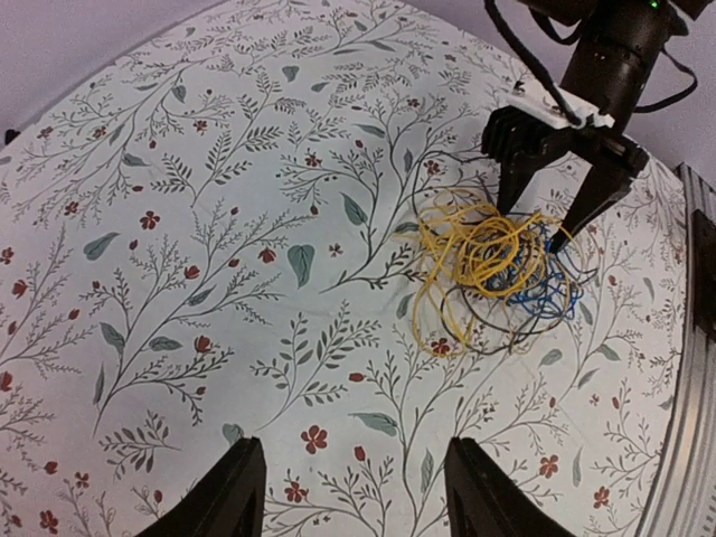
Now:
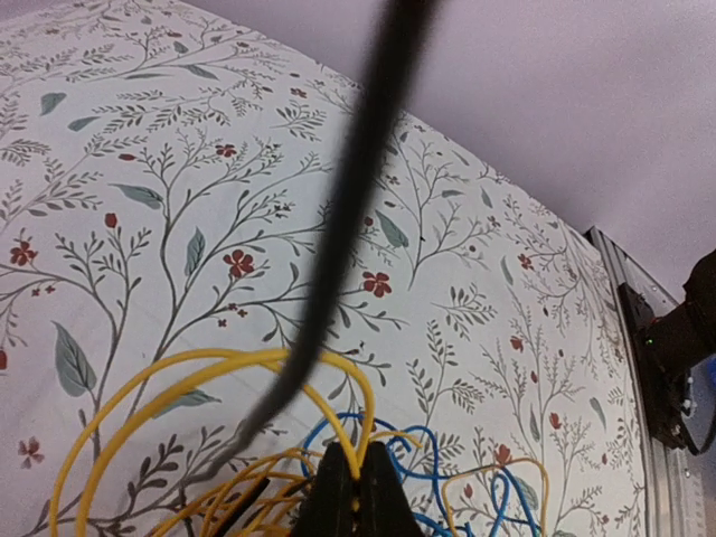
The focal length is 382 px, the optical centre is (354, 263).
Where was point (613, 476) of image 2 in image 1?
[654, 332]
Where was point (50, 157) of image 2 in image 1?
[308, 108]
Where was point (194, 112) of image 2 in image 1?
[387, 77]
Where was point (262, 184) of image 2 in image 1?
[438, 123]
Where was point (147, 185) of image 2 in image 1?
[373, 124]
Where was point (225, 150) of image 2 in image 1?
[413, 102]
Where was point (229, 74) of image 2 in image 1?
[401, 46]
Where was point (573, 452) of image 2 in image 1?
[623, 303]
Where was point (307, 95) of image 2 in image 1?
[456, 59]
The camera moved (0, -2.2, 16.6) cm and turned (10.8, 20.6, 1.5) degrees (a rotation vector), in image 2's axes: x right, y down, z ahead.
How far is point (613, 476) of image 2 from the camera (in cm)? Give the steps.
In image 1: (654, 332)
Lens distortion: too large to triangulate
Depth by eye ≈ 19.1 cm
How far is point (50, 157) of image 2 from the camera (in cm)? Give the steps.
In image 1: (308, 108)
Lens distortion: too large to triangulate
Depth by eye ≈ 16.1 cm
